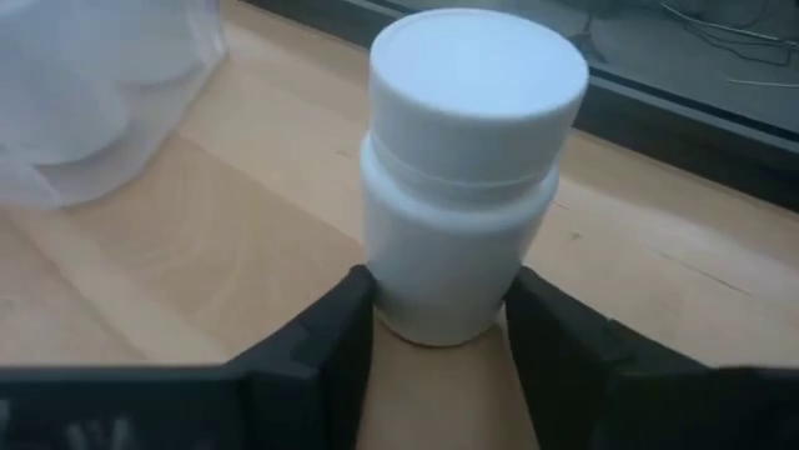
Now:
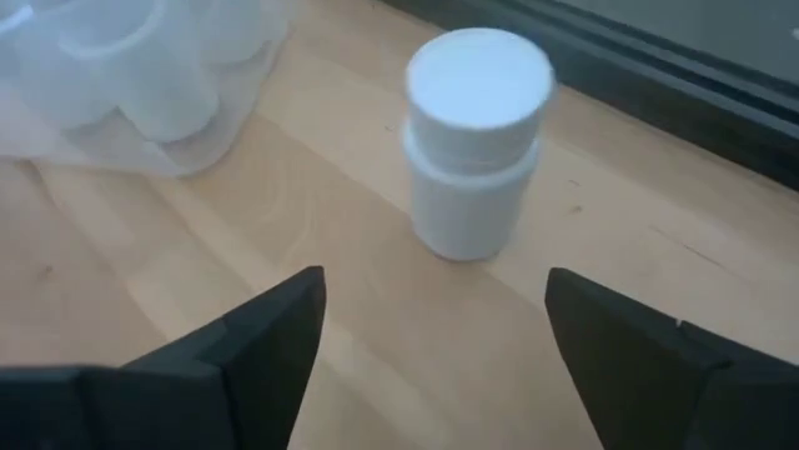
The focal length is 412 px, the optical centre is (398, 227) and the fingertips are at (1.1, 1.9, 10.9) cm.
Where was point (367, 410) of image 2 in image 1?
out of view
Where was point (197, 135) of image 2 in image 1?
[93, 156]
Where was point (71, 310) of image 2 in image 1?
out of view
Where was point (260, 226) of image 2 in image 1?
[166, 270]
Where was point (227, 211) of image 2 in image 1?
[122, 250]
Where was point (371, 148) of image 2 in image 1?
[321, 174]
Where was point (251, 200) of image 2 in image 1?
[158, 236]
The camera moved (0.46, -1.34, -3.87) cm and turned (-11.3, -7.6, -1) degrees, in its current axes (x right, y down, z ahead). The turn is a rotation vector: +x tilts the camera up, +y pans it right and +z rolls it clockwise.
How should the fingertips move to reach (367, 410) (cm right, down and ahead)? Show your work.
Match in image 1: out of view, so can't triangulate
Depth by eye: about 13.2 cm
Right of the camera = (x - centre x) * depth / focal length = (367 - 398) * 13.2 / 412 = -1.0 cm
Down from the camera = (y - centre y) * depth / focal length = (410 - 227) * 13.2 / 412 = 5.9 cm
From the fingertips = (right, down, depth) - fingertips = (-1.0, 5.9, 13.2) - (1.1, 1.9, 10.9) = (-2.1, 4.0, 2.3) cm
If I closed now, would that point be between the fingertips? no
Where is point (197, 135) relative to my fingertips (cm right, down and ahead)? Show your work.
Match in image 1: (93, 156)
Lens distortion: small
Corrected for the turn = (93, 156) rotated by (11.3, 7.6, 1) degrees = (159, 73)
Shift in y = 73 - 135 = -62 px
Pixels from centre = 73 - 227 = -154 px
Depth = (focal length * move down - pixels from centre * move ahead) / shift = (412 * (-1.34) - (-154) * (-3.87)) / (-62) = (-552.08 - 595.98) / (-62) = -1148.06 / (-62) = 18.5 cm
Right of the camera = (x - centre x) * depth / focal length = (197 - 398) * 18.5 / 412 = -9.0 cm
Down from the camera = (y - centre y) * depth / focal length = (135 - 227) * 18.5 / 412 = -4.1 cm
From the fingertips = (right, down, depth) - fingertips = (-9.0, -4.1, 18.5) - (1.1, 1.9, 10.9) = (-10.1, -6.0, 7.6) cm
If I closed now, would that point be between the fingertips? no
